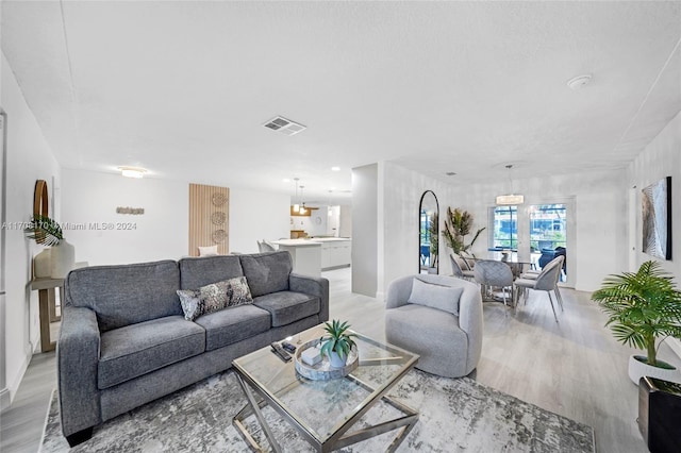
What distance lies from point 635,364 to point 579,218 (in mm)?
4314

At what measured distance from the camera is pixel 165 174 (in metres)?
5.89

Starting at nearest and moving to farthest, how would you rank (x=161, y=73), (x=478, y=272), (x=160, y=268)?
(x=161, y=73), (x=160, y=268), (x=478, y=272)

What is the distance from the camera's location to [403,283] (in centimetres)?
281

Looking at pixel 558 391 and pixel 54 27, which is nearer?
pixel 54 27

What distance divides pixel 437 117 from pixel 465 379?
96.8 inches

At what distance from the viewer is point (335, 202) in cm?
1101

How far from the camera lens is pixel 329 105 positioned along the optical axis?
246cm

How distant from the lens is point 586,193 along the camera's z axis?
5355 millimetres

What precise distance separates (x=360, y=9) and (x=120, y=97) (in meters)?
2.25

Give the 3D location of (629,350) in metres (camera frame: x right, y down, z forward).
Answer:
(3.04, 1.31, 2.78)

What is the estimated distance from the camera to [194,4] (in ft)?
4.42

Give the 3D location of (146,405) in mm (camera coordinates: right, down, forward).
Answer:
(-1383, 1277, 1878)

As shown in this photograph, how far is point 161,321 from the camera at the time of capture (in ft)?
7.30

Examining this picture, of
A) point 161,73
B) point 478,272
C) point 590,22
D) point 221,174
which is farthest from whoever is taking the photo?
point 221,174

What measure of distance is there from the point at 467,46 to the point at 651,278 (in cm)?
225

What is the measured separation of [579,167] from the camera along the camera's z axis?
497cm

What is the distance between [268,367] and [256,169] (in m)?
4.30

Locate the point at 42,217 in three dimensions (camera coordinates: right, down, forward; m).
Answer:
(-2.93, -0.09, 2.59)

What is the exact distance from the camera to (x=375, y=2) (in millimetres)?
1338

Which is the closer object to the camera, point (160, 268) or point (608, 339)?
point (160, 268)

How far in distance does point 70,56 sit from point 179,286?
1.89 m

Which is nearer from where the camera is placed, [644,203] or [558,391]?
[558,391]
